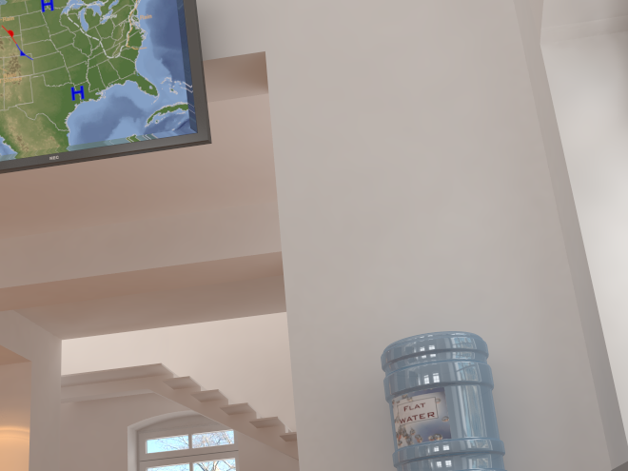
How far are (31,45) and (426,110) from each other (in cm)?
176

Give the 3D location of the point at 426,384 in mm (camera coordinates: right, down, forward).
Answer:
(369, 489, 2745)

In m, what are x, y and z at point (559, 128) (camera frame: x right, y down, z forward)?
(0.92, -0.40, 3.17)

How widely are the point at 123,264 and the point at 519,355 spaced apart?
12.4 ft

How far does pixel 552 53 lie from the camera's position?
129 inches

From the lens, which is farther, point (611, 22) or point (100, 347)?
point (100, 347)

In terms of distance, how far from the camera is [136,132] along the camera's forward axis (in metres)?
3.66

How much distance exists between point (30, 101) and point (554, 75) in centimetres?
222

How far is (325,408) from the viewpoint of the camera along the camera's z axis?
10.5 ft

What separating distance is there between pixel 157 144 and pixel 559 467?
2076 millimetres

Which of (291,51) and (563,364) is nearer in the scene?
(563,364)

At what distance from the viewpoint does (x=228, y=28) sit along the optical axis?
3898 mm

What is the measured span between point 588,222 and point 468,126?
757 millimetres

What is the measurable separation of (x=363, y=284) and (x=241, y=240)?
2922 mm

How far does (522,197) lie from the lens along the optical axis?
134 inches

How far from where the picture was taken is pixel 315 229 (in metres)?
3.47

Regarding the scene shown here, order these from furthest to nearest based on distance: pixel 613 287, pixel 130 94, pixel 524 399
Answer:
pixel 130 94 > pixel 524 399 > pixel 613 287

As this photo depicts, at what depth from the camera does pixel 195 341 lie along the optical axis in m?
10.1

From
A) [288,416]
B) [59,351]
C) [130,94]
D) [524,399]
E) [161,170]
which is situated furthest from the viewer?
[288,416]

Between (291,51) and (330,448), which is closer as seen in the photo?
(330,448)

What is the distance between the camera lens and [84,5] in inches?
148

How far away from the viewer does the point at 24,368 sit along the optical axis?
26.9 feet

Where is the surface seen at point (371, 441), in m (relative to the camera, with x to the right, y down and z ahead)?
(0.22, 0.77, 3.13)
